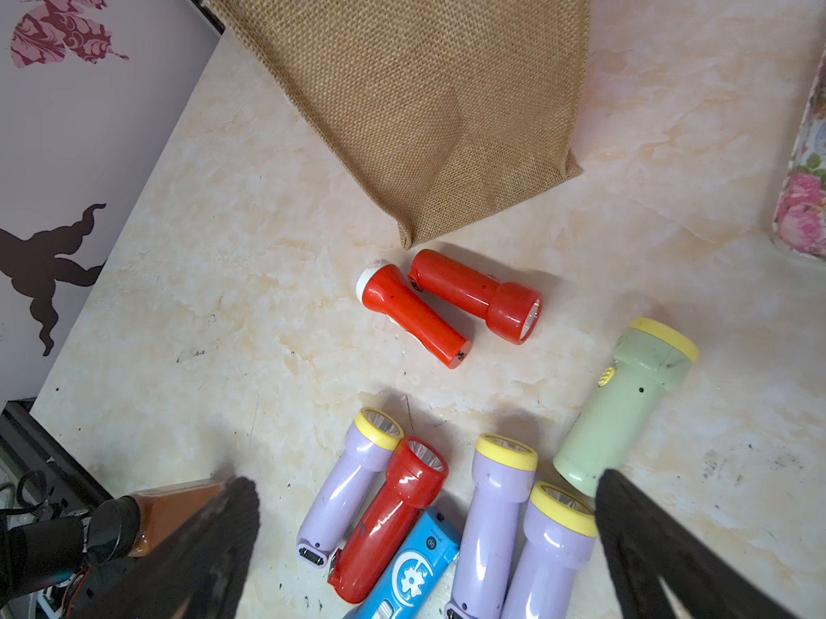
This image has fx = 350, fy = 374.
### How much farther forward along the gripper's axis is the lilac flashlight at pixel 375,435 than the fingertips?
147 mm or so.

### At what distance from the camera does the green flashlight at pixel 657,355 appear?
236 mm.

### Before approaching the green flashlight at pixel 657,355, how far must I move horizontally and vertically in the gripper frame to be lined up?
The in-plane displacement from the gripper axis to the green flashlight at pixel 657,355 amounts to 156 mm to the right and 51 mm down.

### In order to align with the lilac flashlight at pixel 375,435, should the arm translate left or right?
The lilac flashlight at pixel 375,435? left.

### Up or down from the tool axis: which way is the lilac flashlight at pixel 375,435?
In the gripper's own frame, the vertical direction toward the lilac flashlight at pixel 375,435 is down.

